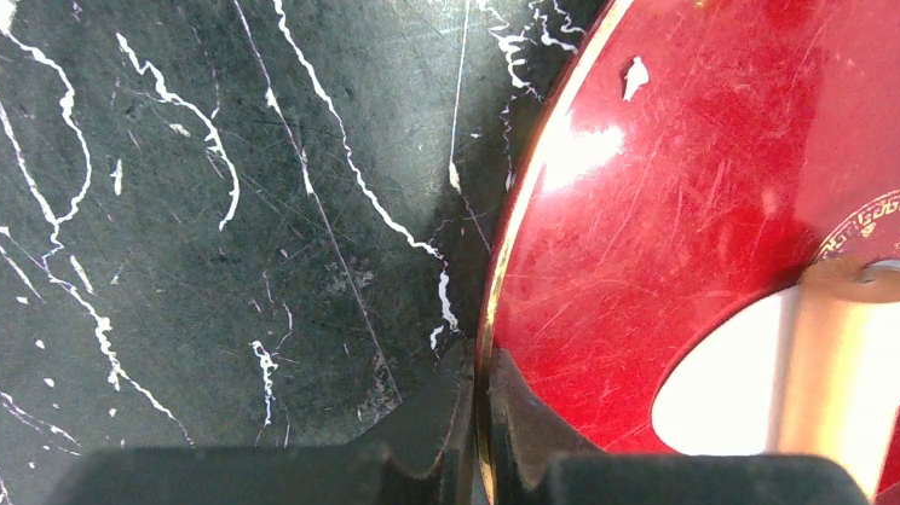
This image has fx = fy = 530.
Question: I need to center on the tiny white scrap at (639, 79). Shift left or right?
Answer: Right, I think.

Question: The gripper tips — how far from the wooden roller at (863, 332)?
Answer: 11.6 cm from the fingertips.

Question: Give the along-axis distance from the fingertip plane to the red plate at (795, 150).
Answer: The red plate at (795, 150) is 4.1 cm ahead.

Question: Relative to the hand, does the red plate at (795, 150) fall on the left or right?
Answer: Right, I think.

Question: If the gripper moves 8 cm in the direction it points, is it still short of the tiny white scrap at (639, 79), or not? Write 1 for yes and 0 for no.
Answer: 0

